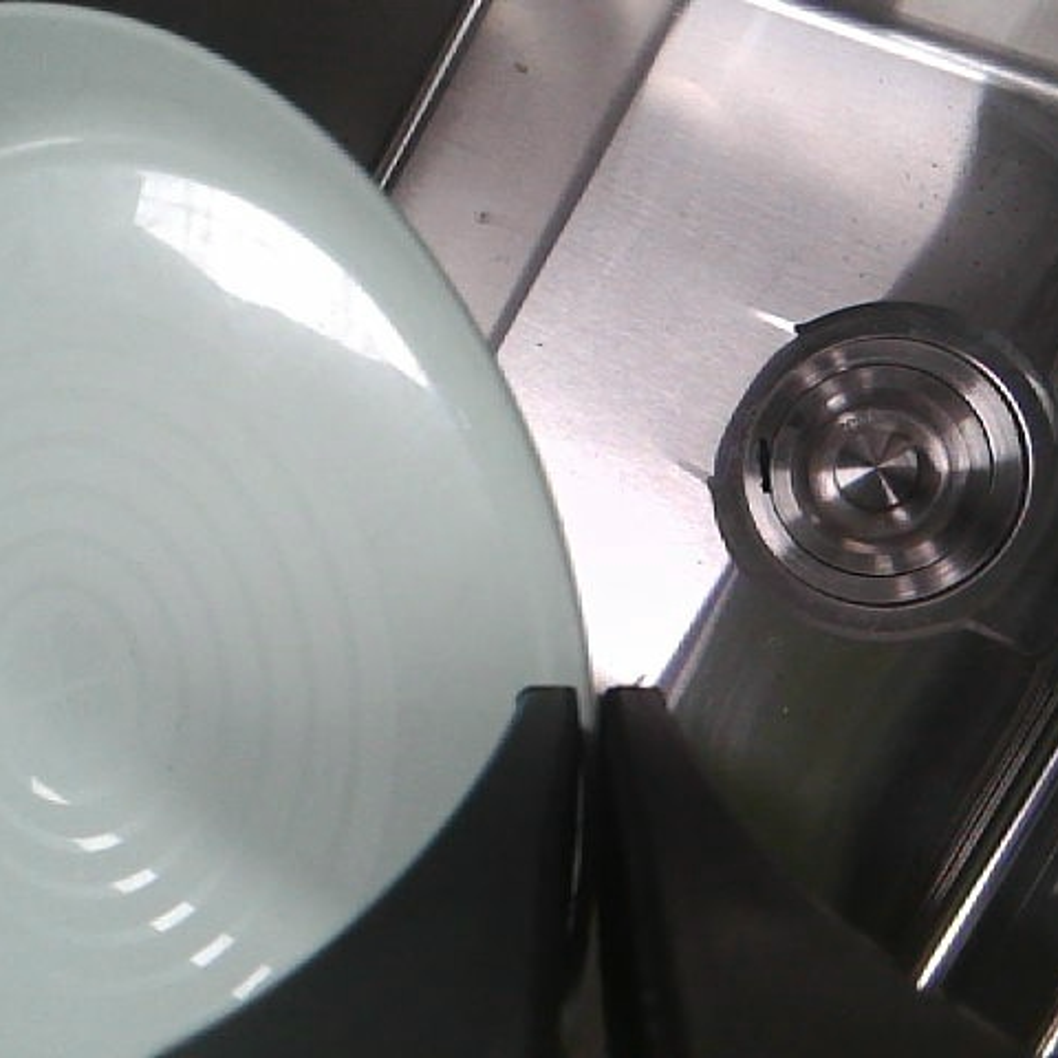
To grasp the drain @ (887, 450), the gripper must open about 12 centimetres.
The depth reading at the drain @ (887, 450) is 45 centimetres.
